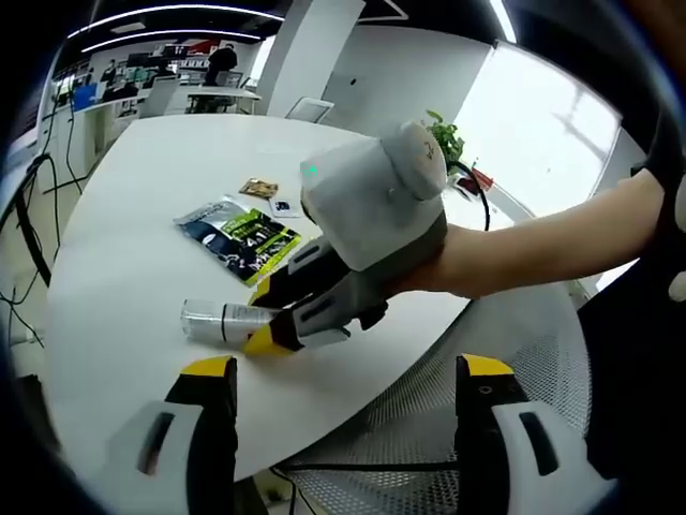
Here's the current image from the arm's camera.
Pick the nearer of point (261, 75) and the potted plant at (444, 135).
The potted plant at (444, 135).

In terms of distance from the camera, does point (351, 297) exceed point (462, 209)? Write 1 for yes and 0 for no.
0

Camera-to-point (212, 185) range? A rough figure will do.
35 centimeters.

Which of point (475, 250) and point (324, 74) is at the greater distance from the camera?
Point (324, 74).

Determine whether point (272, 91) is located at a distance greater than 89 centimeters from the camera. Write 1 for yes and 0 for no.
1

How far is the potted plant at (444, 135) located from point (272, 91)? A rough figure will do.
232 centimeters.

